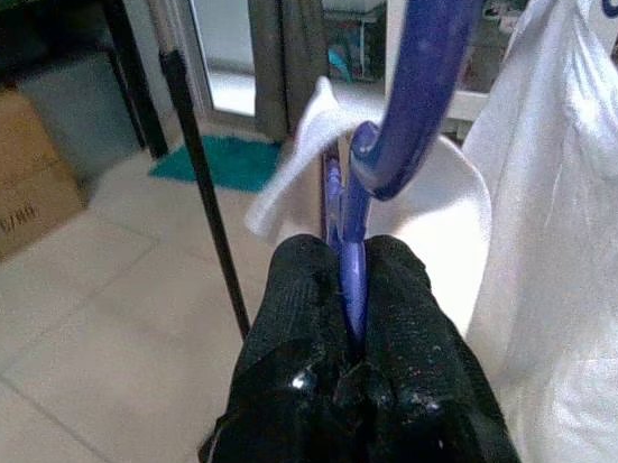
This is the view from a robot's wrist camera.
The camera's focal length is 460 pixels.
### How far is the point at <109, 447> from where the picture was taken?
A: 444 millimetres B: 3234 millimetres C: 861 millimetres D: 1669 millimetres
C

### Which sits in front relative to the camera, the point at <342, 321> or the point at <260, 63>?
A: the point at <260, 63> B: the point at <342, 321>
B

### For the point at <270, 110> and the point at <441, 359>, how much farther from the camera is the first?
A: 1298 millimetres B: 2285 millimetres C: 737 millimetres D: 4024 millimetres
A

